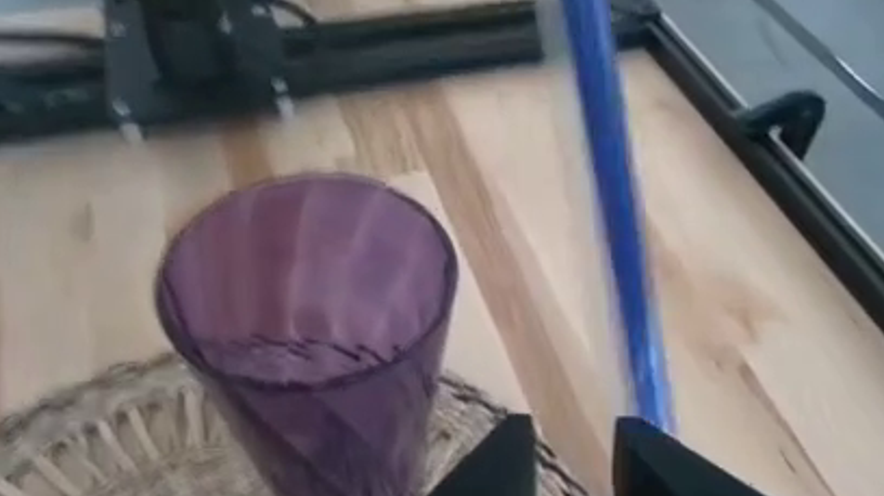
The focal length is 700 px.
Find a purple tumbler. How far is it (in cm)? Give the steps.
Position in the image: (306, 280)
Endpoints: (243, 192), (422, 455)
Size in the image = sqrt((422 - 243)^2 + (455 - 192)^2) = 318 px
Physical size: about 11.0 cm
Depth = focal length * physical size / size in the image = 700 * 11.0 / 318 = 24.2 cm
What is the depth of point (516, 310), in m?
0.41
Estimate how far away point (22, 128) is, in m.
0.47
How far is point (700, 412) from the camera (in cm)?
37.6
